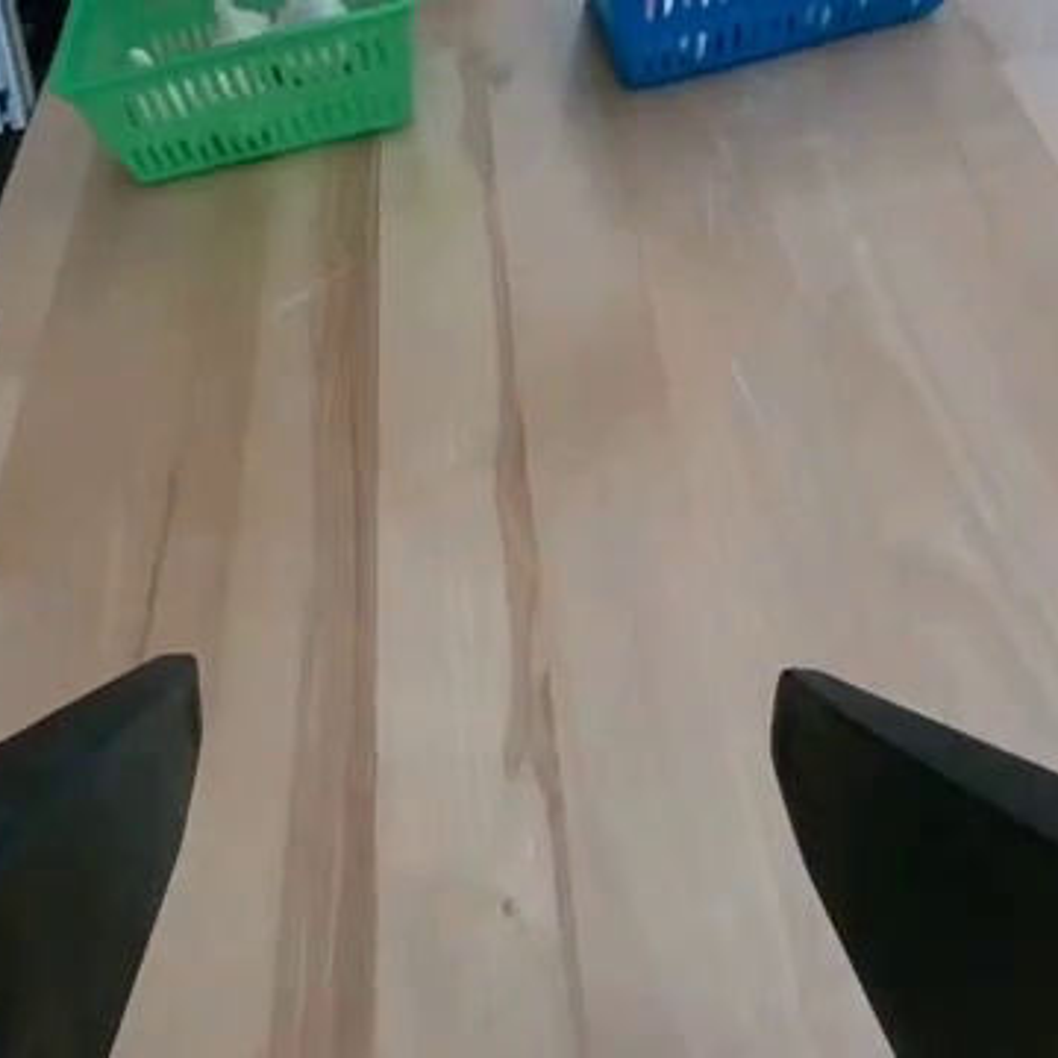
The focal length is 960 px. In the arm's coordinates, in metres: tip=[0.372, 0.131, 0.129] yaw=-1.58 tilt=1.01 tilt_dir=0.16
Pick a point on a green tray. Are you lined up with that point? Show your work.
Green tray: at (230, 104)
Where the gripper would land, going straight down: (611, 955)
Offset right in the image ≈ -0.109 m
Offset up in the image ≈ 0.322 m
Image right, in the arm's axes = (cos(yaw), sin(yaw)) = (cos(-1.58), sin(-1.58)) = (-0.009, -1.000)
Image up, in the arm's axes = (-sin(yaw), cos(yaw)) = (1.000, -0.009)
Move = offset right * image right + offset up * image up = -0.109 * (-0.009, -1.000) + 0.322 * (1.000, -0.009) = (0.323, 0.106) m
Goal = tip + move = (0.372, 0.131) + (0.323, 0.106) = (0.695, 0.237) m
Length of the move = sqrt(0.323^2 + 0.106^2) = 0.340 m
Lined up (within 0.02 m)? 0.340 >= 0.02, so no
